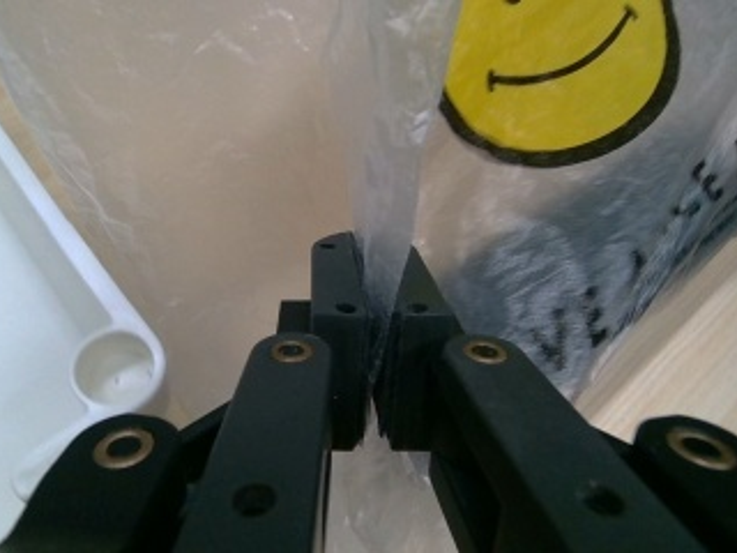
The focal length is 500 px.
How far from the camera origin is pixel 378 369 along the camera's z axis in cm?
8.9

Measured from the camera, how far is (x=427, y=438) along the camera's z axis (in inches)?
3.33

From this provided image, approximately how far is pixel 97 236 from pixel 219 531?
0.18 meters

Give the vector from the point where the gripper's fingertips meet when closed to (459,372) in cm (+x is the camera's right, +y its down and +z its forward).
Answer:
(1.3, 1.2, -4.0)

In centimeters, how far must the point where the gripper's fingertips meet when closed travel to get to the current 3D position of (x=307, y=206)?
11.6

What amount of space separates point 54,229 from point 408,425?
9.0 cm

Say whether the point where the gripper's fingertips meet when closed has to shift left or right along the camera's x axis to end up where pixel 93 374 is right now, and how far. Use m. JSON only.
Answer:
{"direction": "left", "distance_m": 0.057}

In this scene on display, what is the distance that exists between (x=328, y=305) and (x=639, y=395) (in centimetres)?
19.3

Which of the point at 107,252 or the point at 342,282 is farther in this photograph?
the point at 107,252

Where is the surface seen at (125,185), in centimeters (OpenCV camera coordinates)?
(-10.2, -3.8, 20.1)

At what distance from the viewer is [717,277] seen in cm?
27.4

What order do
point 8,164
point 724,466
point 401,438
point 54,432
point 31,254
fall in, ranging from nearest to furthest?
1. point 724,466
2. point 401,438
3. point 8,164
4. point 54,432
5. point 31,254

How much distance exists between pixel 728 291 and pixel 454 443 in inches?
10.27

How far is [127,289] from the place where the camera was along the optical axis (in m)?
0.19

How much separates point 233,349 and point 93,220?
0.08 metres

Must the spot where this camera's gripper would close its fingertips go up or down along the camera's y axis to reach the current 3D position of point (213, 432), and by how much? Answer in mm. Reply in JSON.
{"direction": "down", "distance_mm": 20}

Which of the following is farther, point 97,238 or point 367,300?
point 97,238

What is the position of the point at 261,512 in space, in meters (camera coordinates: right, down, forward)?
(-0.011, 0.024, 0.050)

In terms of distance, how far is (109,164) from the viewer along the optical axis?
0.658 ft

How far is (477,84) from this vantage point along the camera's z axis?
14.9cm

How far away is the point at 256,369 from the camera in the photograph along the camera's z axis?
0.230ft

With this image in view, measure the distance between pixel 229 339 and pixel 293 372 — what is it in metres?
0.13

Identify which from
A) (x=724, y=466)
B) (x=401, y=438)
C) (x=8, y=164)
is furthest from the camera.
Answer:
(x=8, y=164)

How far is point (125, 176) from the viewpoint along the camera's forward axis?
0.20 metres

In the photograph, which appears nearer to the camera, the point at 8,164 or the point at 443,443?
the point at 443,443

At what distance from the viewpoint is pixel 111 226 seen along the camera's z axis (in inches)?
7.74

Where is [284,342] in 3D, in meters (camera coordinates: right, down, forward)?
(-0.013, 0.010, 0.076)
